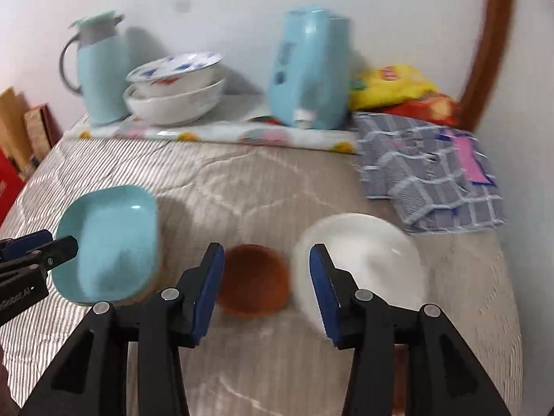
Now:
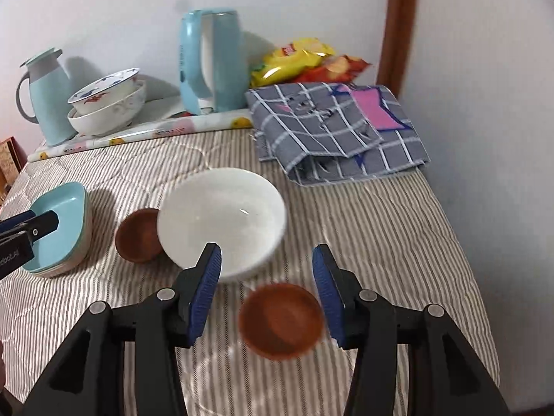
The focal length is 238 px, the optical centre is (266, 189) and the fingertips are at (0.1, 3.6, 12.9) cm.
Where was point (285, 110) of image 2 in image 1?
[398, 147]
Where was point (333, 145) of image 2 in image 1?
[437, 193]
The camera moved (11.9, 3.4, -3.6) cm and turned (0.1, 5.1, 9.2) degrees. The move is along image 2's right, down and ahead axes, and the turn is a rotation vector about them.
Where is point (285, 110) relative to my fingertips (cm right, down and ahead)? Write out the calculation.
Match in image 1: (398, 147)
Lens distortion: too large to triangulate
Estimated depth ≈ 34.6 cm
Right of the camera ≈ 2.7 cm
Down from the camera ≈ -11.9 cm
Offset = (right, down, depth) - fingertips = (2.7, -11.9, 34.6) - (0.1, 3.6, 12.9) = (2.6, -15.5, 21.7) cm
Between the fingers? no
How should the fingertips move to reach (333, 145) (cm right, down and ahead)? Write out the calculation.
Match in image 1: (437, 193)
Lens distortion: too large to triangulate
Estimated depth ≈ 32.8 cm
Right of the camera ≈ 9.6 cm
Down from the camera ≈ -6.3 cm
Offset = (right, down, depth) - fingertips = (9.6, -6.3, 32.8) - (0.1, 3.6, 12.9) = (9.5, -9.9, 19.9) cm
Between the fingers? no
